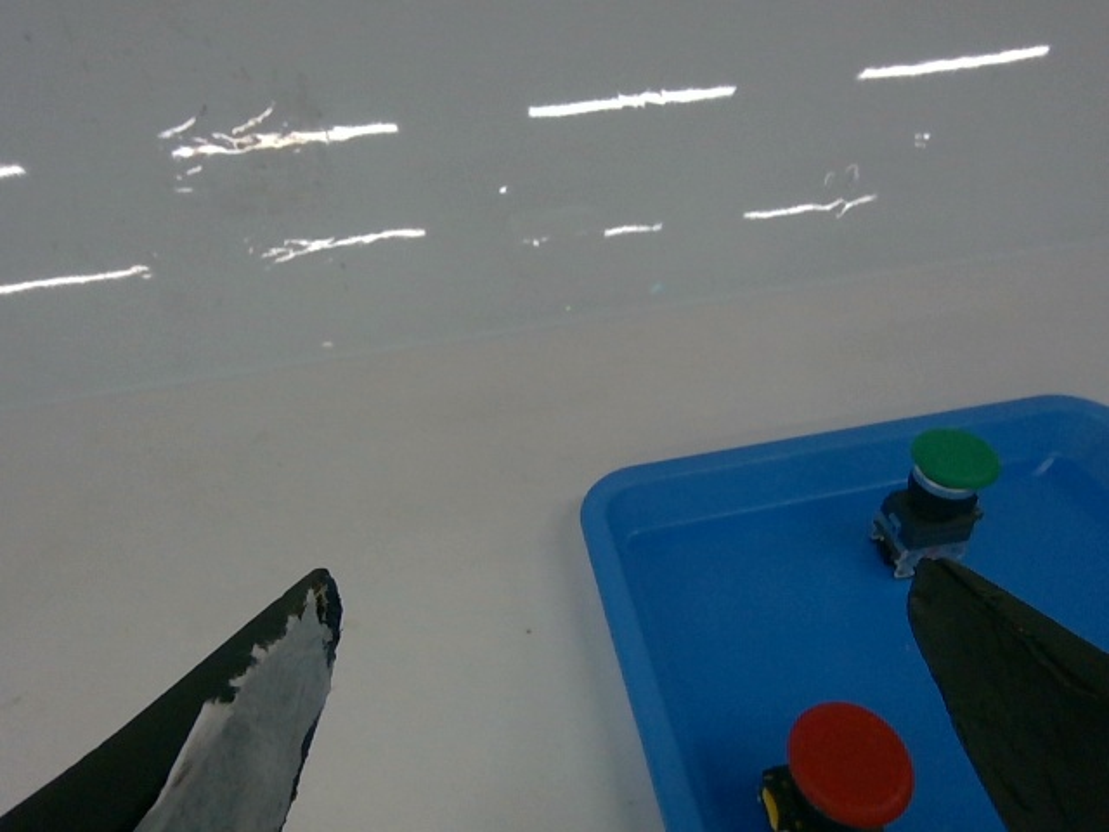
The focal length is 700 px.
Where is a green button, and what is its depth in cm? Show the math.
Position in the image: (957, 460)
Opposite edges: (914, 459), (998, 459)
Size in the image = 998 - 914 = 84 px
Real size: about 3.9 cm
Depth = focal length * real size / size in the image = 700 * 3.9 / 84 = 32.5 cm
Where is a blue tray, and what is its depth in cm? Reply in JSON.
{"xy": [752, 598], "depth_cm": 36.1}
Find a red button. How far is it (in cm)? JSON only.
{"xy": [849, 761], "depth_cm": 22.2}
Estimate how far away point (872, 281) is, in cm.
61.9
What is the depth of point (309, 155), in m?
0.513
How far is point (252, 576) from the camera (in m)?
0.395
